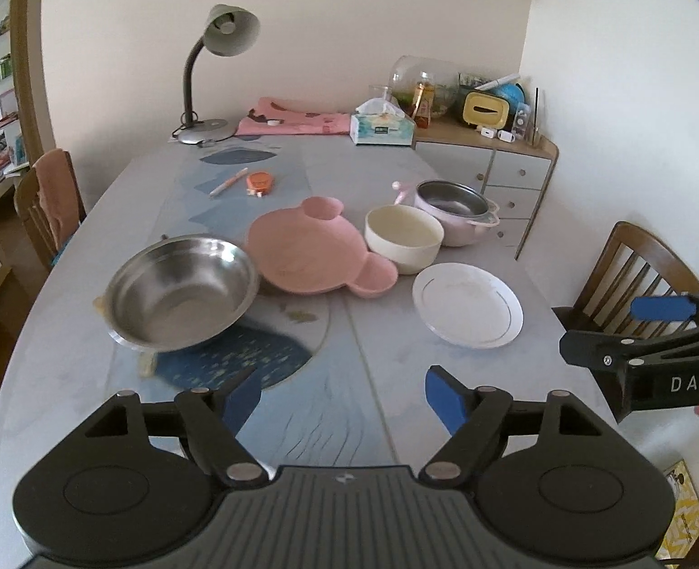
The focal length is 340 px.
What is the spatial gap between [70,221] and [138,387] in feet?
3.302

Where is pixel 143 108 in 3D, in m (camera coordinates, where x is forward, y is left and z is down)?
(0.902, 0.714, -0.618)

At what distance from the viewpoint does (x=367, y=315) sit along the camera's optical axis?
407 millimetres

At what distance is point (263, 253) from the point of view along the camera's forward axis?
451 mm

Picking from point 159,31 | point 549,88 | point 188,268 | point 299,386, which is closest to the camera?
point 299,386

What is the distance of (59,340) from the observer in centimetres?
31.5

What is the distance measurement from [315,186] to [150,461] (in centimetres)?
64.0

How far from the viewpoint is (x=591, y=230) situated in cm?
93.4

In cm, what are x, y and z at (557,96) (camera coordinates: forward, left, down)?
(93.6, -77.4, -69.8)

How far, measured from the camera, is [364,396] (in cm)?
32.5

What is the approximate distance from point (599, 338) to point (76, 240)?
719 mm

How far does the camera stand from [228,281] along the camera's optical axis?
1.335 feet

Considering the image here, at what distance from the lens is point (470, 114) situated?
40.70 inches

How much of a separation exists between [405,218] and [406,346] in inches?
8.19

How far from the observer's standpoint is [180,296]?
0.395 m

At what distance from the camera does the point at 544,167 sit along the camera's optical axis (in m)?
1.043

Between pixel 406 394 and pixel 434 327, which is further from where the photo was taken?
pixel 434 327

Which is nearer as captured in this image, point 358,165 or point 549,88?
point 358,165

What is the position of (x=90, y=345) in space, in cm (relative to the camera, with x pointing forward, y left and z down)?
(32.1, 31.7, 7.4)

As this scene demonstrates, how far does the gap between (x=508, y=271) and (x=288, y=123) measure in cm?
79.6

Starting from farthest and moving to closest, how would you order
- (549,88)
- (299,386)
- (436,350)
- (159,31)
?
(549,88) > (159,31) > (436,350) > (299,386)

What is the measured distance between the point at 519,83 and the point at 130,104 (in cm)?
150.3

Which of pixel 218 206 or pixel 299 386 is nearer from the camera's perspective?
pixel 299 386
